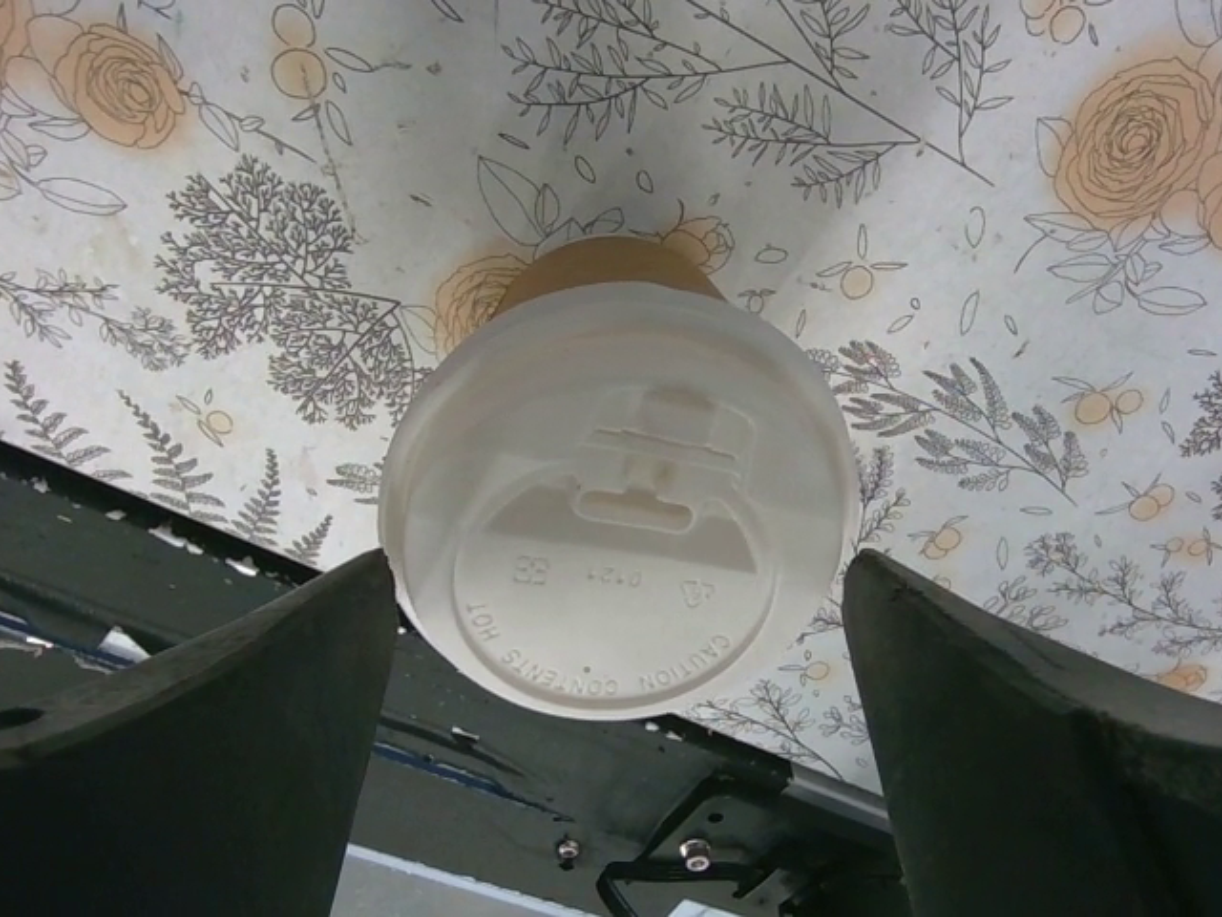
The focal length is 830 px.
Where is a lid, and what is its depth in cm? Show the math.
Pixel: (617, 497)
Opposite edges: (393, 570), (845, 429)
Size in pixels = √((845 - 393)² + (570 - 429)²) = 473 px
Real size ≈ 8.3 cm
Distance = focal length × real size / size in pixels = 830 × 8.3 / 473 = 14.6 cm
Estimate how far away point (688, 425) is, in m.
0.131
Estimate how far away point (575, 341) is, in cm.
12.8
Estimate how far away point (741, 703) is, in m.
0.314
